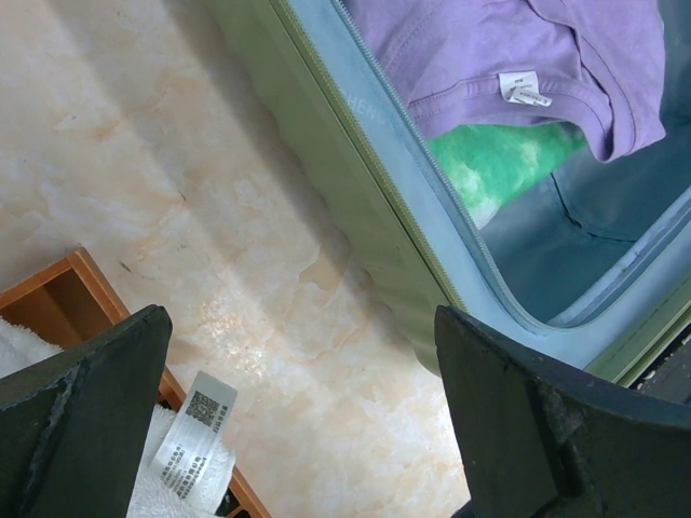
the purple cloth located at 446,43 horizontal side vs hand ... right
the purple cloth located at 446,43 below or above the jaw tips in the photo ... above
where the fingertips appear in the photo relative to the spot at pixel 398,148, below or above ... below
